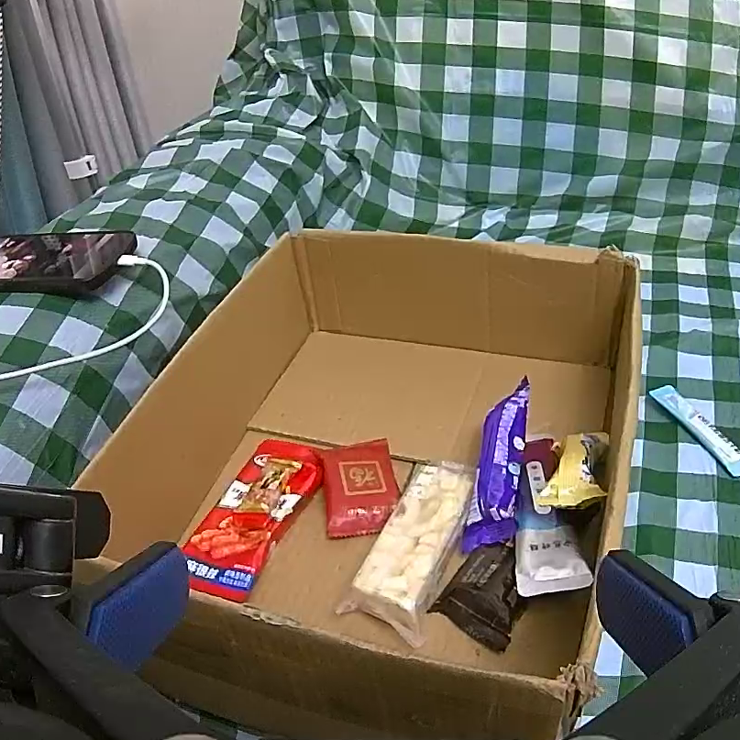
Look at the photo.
1. Should a gripper that must stay clear of the blue stick sachet at 699,430 avoid moving right from the yellow sweet, as seen by the camera?
yes
2. If you had to point to where the phone is, would you point left or right of centre?
left
3. Tap the small red packet at 359,490 on its left side, camera view. Does the small red packet at 359,490 end up closer or farther, relative to the yellow sweet?
closer
4. If an object at the centre and the phone were listed from left to right, would the phone be listed before or after the centre object?
before
5. If you extend the line from the purple wrapper through the small red packet at 359,490 beyond the small red packet at 359,490, does it keep heading left or right horizontally?
left
6. Of the right or left border of the picture, which does the purple wrapper sit nearer to?
right
